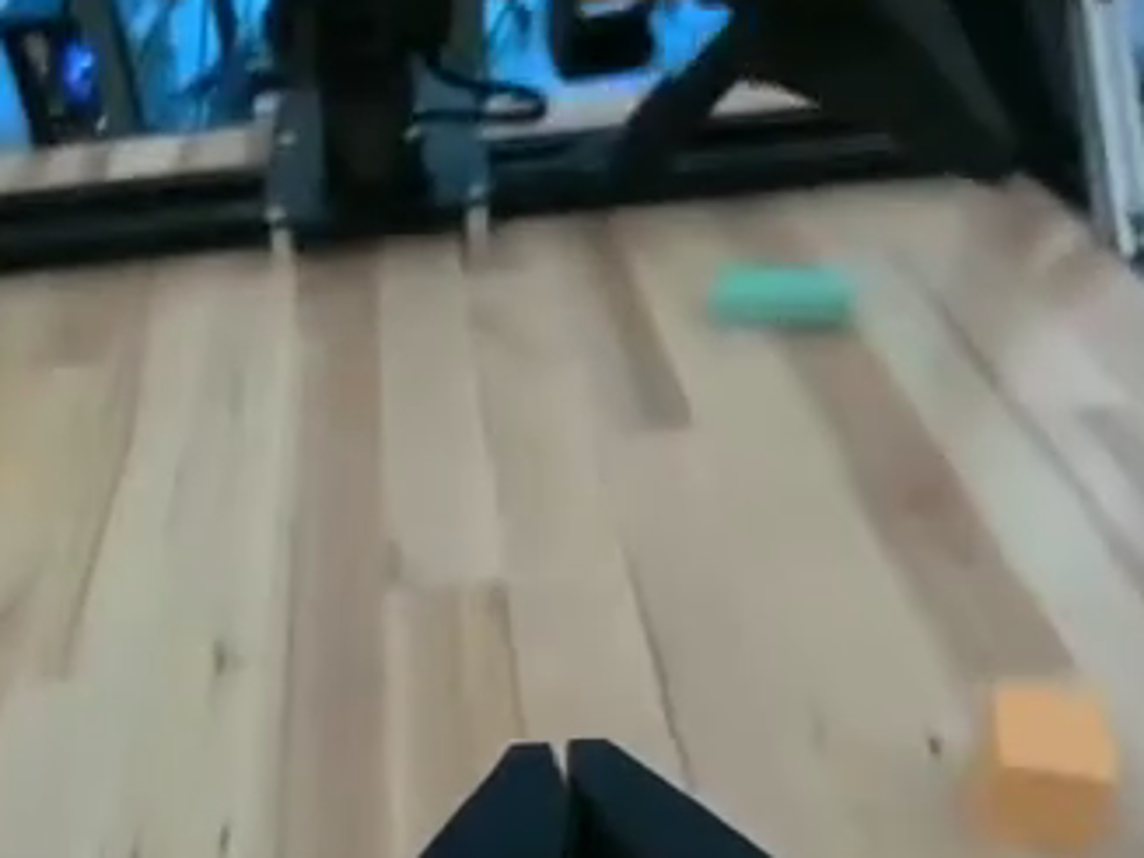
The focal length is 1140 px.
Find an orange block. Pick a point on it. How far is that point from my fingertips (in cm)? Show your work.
Where the fingertips would meet: pixel (557, 794), depth ≈ 11.0 cm
Orange block: pixel (1044, 782), depth ≈ 30.1 cm
Forward = object depth − fingertip depth = 30.1 − 11.0 = 19.1 cm
Right of the fingertips ≈ 14.8 cm
Down from the fingertips ≈ 3.1 cm
Distance = √(forward² + right² + down²) = √(19.1² + 14.8² + 3.1²) = 24.4 cm
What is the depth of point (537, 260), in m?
0.597
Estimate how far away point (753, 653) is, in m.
0.378
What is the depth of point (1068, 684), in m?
0.358
